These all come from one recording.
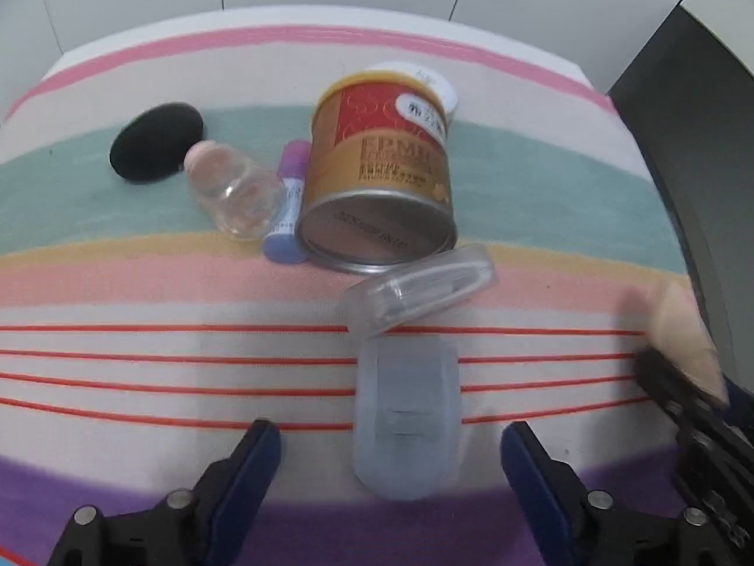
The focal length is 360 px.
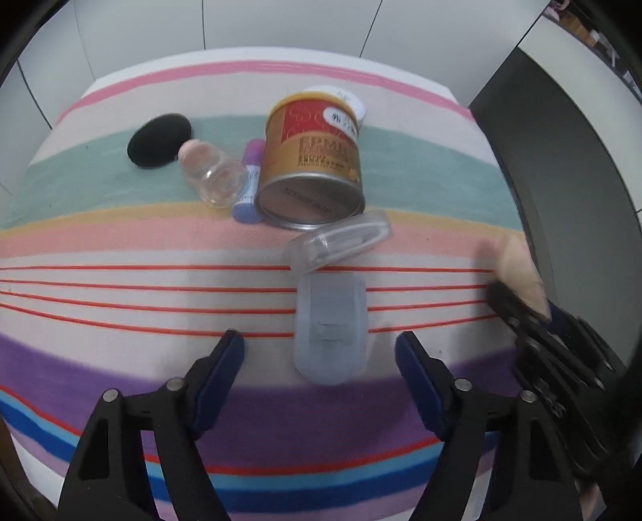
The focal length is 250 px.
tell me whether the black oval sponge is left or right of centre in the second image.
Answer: Left
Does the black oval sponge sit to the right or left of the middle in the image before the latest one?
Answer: Left
